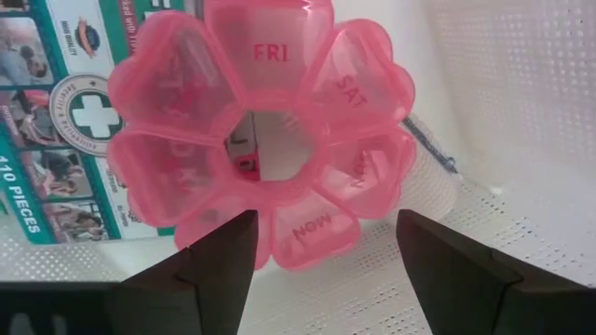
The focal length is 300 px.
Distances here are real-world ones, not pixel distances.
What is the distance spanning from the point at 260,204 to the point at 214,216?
0.066ft

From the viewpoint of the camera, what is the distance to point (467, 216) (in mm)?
180

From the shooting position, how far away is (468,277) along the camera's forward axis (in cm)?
6.7

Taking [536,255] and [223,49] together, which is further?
[536,255]

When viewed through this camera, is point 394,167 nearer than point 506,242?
Yes

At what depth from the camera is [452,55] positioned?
0.178 meters

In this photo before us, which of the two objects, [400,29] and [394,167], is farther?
[400,29]

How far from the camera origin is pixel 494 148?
0.184m

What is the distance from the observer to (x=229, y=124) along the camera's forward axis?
4.74 inches

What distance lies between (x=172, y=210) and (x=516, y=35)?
0.572ft

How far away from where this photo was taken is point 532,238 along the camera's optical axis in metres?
0.151

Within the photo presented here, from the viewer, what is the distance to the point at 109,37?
11.8 centimetres

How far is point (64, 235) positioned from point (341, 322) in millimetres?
153

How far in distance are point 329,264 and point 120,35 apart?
174mm

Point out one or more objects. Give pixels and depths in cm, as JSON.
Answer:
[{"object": "weekly pill box", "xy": [264, 135], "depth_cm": 15.7}, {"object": "green-white box", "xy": [64, 140], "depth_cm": 13.2}, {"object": "white tub", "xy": [521, 102], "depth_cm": 15.6}]

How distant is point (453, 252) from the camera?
0.073 metres

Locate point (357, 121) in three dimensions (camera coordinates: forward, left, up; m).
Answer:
(0.126, -0.024, 0.020)

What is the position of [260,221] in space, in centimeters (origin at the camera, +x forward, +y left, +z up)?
(13.2, 1.7, -2.2)
